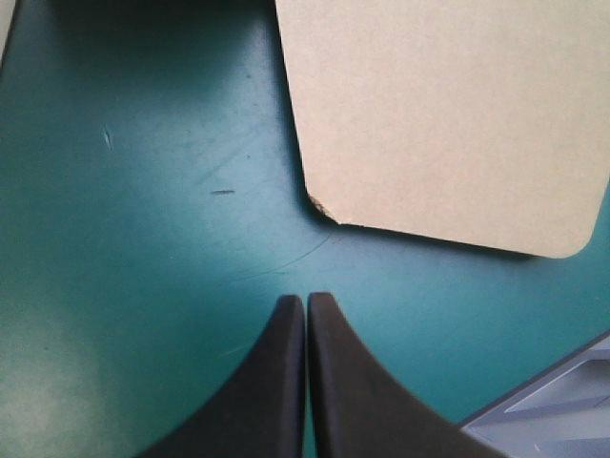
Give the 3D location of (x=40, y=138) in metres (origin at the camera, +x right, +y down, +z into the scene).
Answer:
(-0.101, -0.026, 0.184)

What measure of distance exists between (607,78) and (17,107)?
0.823 ft

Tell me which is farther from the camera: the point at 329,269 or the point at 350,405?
the point at 329,269

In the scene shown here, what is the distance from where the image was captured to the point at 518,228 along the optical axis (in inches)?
7.84

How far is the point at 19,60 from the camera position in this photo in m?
0.187

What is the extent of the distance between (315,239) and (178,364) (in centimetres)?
7.0

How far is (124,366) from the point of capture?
0.176 m

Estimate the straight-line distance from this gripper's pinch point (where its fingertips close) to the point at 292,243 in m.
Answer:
0.071

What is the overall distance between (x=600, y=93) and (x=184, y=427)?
22.6 cm

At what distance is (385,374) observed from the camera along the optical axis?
0.080m

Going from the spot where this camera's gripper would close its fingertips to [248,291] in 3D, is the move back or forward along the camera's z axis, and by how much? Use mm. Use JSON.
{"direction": "forward", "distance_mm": 65}

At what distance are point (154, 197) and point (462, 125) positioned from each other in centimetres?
13.2

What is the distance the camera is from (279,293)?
0.186 meters

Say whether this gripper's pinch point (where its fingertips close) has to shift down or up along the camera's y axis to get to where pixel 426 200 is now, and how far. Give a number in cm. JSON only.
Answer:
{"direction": "up", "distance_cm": 3.3}

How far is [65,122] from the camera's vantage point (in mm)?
186

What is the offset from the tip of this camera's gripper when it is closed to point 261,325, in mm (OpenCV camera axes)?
(-17, 15, 63)

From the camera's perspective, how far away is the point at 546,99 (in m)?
0.210

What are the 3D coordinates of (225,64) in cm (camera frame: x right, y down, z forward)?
(-3.2, -5.9, 19.7)

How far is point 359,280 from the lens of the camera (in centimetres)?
19.1

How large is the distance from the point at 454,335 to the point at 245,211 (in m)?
0.098

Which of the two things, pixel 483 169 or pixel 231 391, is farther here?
pixel 483 169

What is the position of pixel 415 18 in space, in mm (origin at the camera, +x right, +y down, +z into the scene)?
(50, -82, 209)

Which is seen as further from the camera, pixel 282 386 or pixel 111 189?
pixel 111 189

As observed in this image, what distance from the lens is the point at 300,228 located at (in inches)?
7.51

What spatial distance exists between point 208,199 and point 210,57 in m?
0.060
